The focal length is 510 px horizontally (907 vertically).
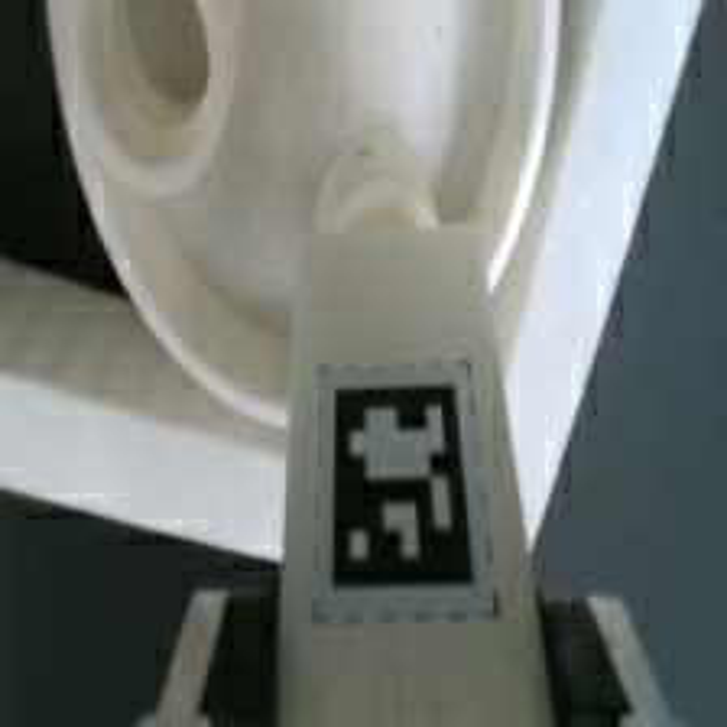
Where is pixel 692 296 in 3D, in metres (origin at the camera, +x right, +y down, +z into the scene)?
(0.100, -0.010, 0.158)

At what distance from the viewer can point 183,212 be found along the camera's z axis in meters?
0.132

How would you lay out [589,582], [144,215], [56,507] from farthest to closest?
[589,582] > [56,507] > [144,215]

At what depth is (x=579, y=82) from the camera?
0.350ft

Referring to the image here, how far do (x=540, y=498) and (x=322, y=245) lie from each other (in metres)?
0.079

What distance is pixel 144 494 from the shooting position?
131mm

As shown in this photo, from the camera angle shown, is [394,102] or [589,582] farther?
[589,582]

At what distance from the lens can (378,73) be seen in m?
0.127

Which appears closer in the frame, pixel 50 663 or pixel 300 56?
pixel 300 56

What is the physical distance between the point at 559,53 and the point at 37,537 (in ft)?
0.574

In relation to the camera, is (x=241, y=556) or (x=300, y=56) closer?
(x=300, y=56)

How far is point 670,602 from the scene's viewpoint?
19.6cm

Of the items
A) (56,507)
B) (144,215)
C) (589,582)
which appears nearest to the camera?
(144,215)

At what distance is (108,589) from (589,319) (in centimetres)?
16.0

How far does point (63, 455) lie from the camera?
12.8 centimetres

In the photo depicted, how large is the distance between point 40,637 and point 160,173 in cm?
12.8

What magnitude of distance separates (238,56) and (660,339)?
0.440 ft

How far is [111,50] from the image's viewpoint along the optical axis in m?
0.112

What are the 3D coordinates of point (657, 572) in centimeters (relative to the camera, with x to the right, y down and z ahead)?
(10.7, 4.5, 19.1)

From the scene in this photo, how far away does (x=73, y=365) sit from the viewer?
0.127m

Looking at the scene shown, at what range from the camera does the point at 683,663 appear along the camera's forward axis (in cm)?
20.7

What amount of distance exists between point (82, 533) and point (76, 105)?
96 mm

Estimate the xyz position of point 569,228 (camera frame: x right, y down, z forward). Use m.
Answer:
(0.045, -0.016, 0.116)
